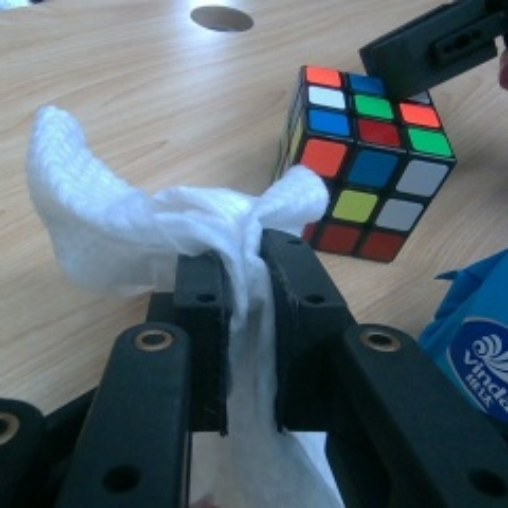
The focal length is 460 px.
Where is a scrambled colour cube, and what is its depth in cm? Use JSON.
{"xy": [367, 159], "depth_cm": 16.6}
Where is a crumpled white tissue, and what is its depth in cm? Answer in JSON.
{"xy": [109, 212], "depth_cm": 11.2}
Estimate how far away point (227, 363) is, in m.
0.088
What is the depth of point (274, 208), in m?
0.116
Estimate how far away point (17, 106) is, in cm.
25.3
